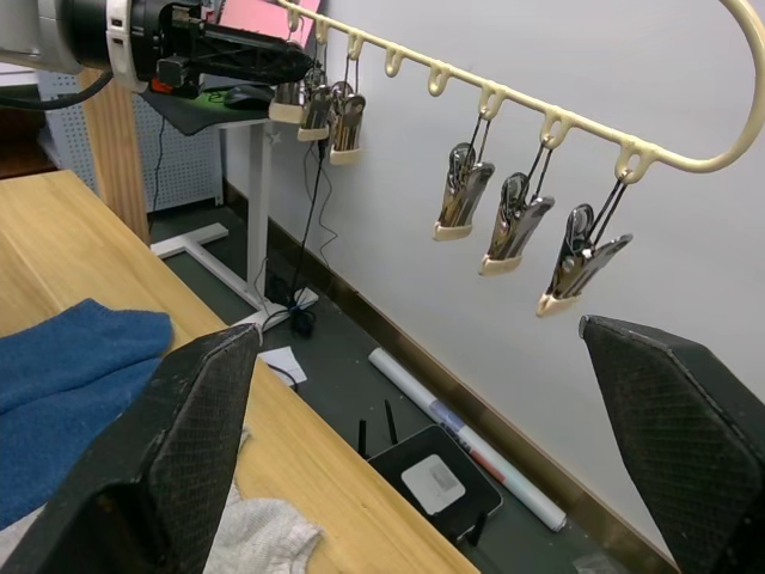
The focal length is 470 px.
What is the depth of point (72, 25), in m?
0.261
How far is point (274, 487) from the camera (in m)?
0.306
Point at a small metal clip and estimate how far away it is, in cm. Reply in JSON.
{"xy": [580, 260], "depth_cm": 21.3}
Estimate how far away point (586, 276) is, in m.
0.221
